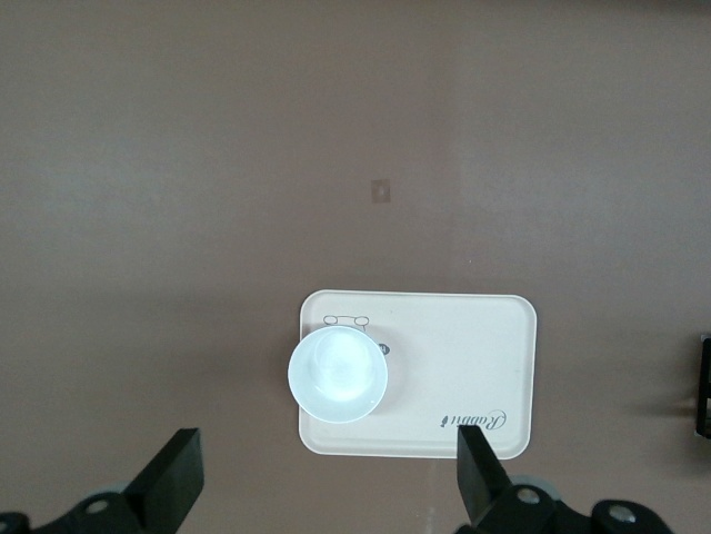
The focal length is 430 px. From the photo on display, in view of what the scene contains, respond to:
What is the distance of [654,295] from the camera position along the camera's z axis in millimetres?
558

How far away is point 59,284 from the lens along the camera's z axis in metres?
0.571

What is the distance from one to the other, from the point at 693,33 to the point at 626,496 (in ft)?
1.980

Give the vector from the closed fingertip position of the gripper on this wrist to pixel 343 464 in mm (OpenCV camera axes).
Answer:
(-10, 198, 416)

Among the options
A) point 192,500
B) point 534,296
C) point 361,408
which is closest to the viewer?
point 192,500

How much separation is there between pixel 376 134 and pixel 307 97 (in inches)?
3.93

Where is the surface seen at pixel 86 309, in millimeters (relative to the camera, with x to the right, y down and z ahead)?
(-366, 51, 573)

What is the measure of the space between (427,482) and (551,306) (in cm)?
28.8

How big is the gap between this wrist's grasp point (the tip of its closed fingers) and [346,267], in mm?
404

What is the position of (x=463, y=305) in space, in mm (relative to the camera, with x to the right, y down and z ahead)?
(137, 44, 561)

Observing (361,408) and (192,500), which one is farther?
(361,408)

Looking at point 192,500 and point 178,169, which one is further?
point 178,169

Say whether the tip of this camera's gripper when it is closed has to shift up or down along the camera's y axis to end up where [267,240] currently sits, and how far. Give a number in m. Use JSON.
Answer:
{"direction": "up", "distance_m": 0.103}

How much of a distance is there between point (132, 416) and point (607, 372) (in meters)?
0.640

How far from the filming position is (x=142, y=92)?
0.553 meters

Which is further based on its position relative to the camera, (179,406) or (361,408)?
(179,406)

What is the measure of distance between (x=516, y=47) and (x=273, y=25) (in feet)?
1.011

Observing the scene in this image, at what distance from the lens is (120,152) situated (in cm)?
55.8

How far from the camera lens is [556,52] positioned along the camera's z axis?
1.770ft

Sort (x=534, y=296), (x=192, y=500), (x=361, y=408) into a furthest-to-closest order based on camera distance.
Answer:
(x=534, y=296)
(x=361, y=408)
(x=192, y=500)

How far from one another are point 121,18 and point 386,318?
51.4 cm

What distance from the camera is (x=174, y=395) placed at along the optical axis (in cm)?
57.8

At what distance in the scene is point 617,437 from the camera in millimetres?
571

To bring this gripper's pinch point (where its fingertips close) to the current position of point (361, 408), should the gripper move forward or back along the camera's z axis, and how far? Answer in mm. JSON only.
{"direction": "forward", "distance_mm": 363}

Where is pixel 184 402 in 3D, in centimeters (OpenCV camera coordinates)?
(-23.5, 17.6, 57.8)

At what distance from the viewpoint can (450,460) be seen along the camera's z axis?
1.888 ft

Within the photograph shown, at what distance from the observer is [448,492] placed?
579 millimetres
